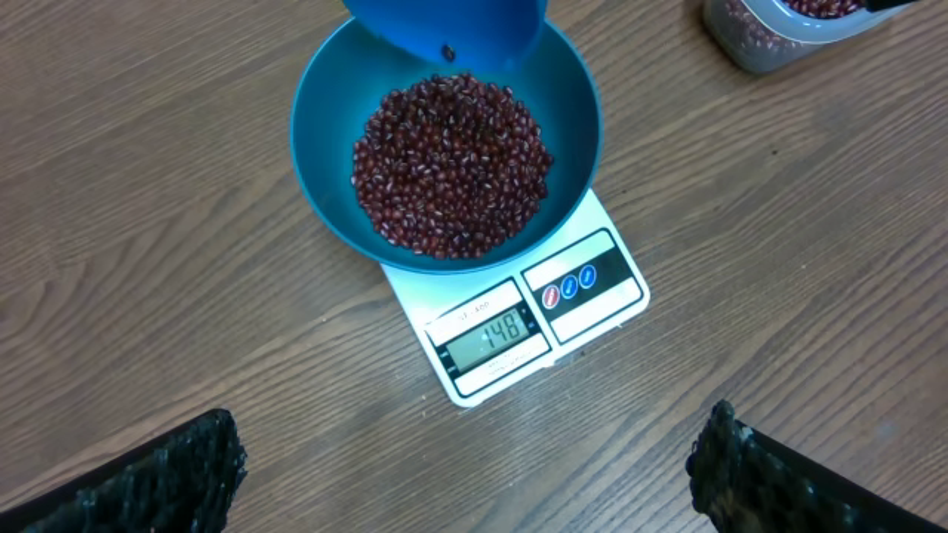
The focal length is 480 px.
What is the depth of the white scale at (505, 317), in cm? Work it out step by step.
True size ≈ 15.3 cm
Edge pixels: (419, 340), (620, 239)
Size in pixels = √((620 − 419)² + (340 − 239)²) = 225 px
Depth = focal length × true size / size in pixels = 480 × 15.3 / 225 = 32.6 cm
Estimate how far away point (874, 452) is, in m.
0.320
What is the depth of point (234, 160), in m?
0.363
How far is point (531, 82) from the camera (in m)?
0.310
